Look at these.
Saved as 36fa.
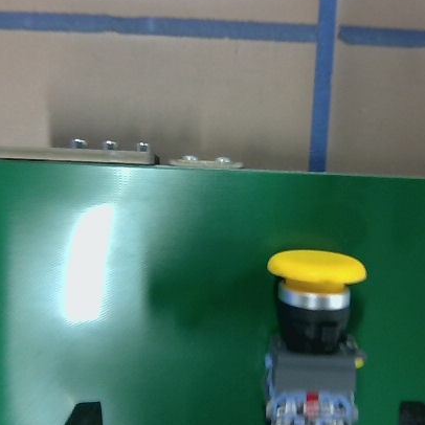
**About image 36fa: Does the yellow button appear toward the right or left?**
right

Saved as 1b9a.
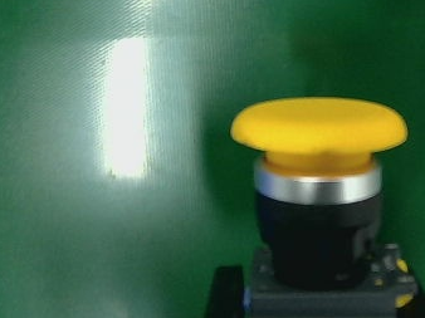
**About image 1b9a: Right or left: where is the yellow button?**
right

